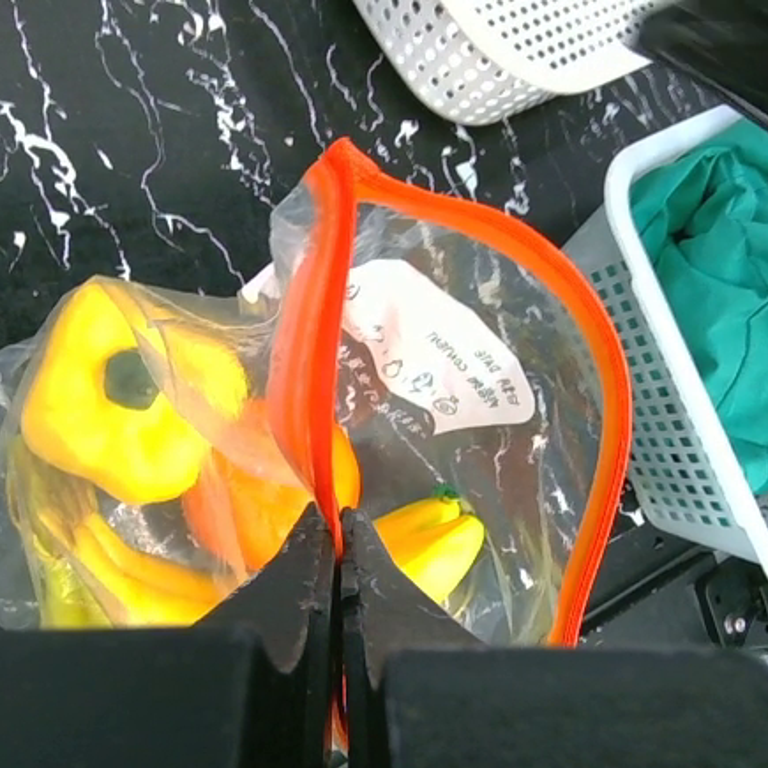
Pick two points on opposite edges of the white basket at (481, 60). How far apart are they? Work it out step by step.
True size ≈ 14.5 cm
Edges: (392, 62), (647, 62)
Size in pixels = 647 − 392 = 255 px
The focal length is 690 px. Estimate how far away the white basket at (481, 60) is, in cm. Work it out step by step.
Distance from the camera = focal length × true size ÷ size in pixels = 690 × 14.5 ÷ 255 = 39.2 cm
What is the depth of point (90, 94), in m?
0.335
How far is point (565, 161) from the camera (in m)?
0.478
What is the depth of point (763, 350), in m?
0.361
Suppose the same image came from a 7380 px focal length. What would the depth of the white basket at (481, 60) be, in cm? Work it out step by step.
Distance from the camera = focal length × true size ÷ size in pixels = 7380 × 14.5 ÷ 255 = 419.6 cm
